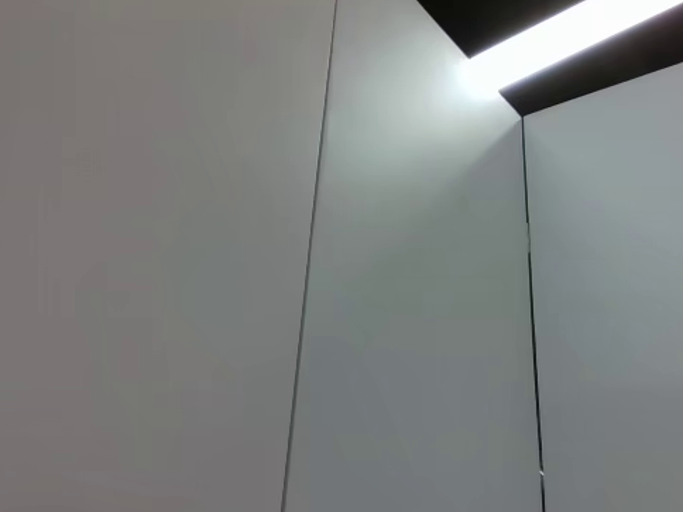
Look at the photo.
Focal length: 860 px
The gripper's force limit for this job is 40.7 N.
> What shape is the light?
It is a long, straight strip.
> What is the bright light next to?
It is next to the top of a pale wall panel, against a dark ceiling.
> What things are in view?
Pale wall panels, thin seams, a dark ceiling, a lit strip light
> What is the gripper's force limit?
40.7 N
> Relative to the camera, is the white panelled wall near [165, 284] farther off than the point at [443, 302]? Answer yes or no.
no
